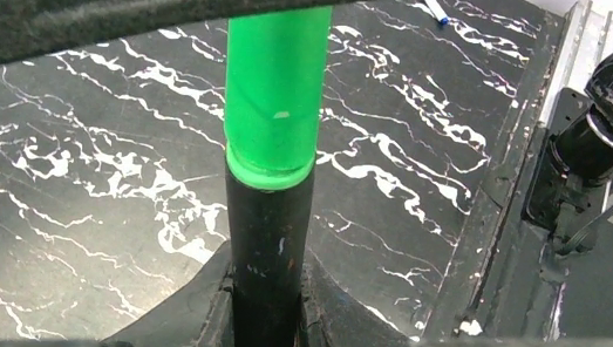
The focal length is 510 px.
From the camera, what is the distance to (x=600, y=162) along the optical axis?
1.612ft

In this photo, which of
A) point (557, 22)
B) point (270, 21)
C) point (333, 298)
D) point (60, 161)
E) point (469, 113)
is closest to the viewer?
point (270, 21)

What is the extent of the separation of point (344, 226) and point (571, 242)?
211 mm

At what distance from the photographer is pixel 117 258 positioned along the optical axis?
368 mm

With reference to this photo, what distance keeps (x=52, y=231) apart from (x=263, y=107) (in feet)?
1.144

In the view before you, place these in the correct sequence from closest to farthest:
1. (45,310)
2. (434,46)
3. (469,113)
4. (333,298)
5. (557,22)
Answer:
(333,298) < (45,310) < (469,113) < (434,46) < (557,22)

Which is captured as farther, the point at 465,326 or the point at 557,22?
the point at 557,22

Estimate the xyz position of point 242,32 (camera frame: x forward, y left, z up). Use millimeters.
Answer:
(72, 9, 20)

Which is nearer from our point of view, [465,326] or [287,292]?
[287,292]

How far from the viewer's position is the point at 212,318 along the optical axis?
88 millimetres

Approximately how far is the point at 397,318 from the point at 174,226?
190mm

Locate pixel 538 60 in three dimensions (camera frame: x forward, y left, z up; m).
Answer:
(0.620, -0.274, 0.133)

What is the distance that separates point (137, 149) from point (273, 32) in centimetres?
37.9

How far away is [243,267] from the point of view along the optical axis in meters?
0.097

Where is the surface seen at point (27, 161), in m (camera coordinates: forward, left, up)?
(0.393, 0.224, 0.010)

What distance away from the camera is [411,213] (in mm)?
456

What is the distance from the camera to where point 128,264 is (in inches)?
14.48

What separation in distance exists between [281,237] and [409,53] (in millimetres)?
516

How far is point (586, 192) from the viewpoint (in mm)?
507

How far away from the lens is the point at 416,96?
0.537m

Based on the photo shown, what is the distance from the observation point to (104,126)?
42.8 cm

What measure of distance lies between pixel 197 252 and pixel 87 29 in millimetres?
353
